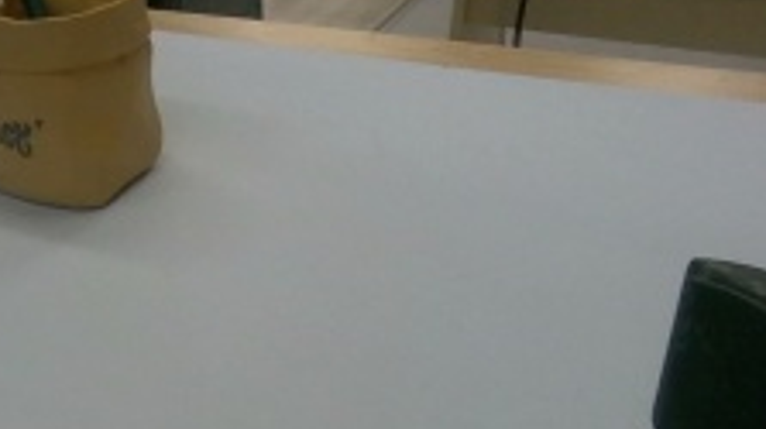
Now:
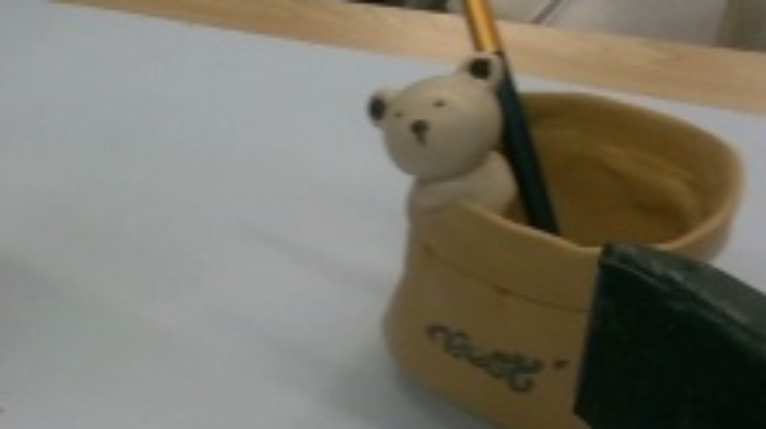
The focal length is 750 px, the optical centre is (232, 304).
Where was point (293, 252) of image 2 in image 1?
out of view
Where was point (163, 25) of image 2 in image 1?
out of view
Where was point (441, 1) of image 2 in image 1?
hidden
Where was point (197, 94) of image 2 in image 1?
out of view
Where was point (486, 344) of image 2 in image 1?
out of view
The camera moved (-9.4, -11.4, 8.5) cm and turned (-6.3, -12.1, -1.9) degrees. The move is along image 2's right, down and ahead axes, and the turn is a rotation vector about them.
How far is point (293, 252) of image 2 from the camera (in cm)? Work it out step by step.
Same point in image 1: out of view, so can't triangulate
Estimated depth: about 30.1 cm
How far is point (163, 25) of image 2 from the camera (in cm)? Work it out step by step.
Same point in image 1: out of view, so can't triangulate
Estimated depth: about 48.3 cm
